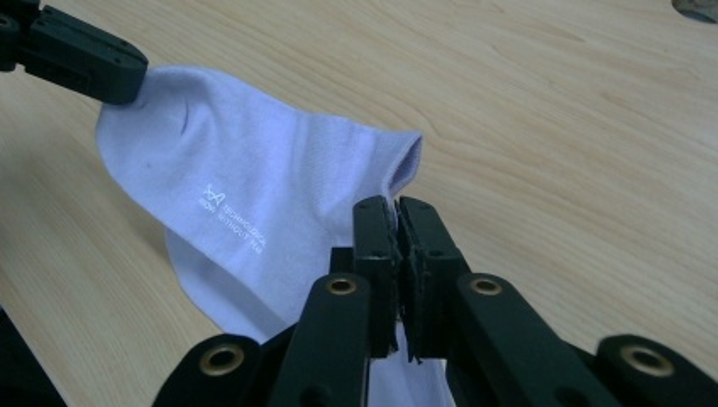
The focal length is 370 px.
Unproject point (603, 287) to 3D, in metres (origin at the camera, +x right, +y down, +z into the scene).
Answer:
(0.128, 0.044, 0.191)

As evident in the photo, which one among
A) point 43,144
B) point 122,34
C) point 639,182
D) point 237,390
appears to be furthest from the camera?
point 122,34

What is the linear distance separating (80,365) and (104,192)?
109 mm

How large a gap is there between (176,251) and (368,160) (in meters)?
0.143

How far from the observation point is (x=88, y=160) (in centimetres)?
25.6

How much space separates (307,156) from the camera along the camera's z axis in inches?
5.75

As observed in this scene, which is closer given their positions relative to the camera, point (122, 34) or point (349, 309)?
point (349, 309)

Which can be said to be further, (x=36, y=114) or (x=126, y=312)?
(x=36, y=114)

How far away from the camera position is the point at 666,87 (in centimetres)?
26.6

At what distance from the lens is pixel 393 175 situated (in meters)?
0.116

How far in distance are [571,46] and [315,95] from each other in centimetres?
21.0

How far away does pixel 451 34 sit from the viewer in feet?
1.022

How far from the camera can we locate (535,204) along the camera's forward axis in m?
0.220

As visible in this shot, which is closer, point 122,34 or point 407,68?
point 407,68

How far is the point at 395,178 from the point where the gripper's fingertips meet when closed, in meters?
0.015

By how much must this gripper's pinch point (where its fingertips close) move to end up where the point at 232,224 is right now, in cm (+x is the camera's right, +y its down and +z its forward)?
(-6.4, 0.3, 4.9)

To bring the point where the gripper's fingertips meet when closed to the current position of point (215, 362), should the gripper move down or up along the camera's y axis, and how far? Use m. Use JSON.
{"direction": "down", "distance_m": 0.018}

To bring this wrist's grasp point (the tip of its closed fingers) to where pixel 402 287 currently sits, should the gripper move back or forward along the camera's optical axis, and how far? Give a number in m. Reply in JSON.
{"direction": "back", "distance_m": 0.024}

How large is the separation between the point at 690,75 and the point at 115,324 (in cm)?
41.4

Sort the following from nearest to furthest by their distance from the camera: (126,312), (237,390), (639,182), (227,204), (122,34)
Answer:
(237,390)
(227,204)
(126,312)
(639,182)
(122,34)

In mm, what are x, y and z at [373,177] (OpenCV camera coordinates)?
(5, -8, 118)

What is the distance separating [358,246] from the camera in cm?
8.0

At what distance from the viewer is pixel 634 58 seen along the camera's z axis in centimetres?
28.5

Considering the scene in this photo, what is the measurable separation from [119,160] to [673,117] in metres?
0.338

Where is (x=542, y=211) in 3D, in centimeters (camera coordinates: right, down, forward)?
(10.9, 0.5, 21.7)

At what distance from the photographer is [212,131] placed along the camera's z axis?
0.170 m

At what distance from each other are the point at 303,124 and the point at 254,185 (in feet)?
0.113
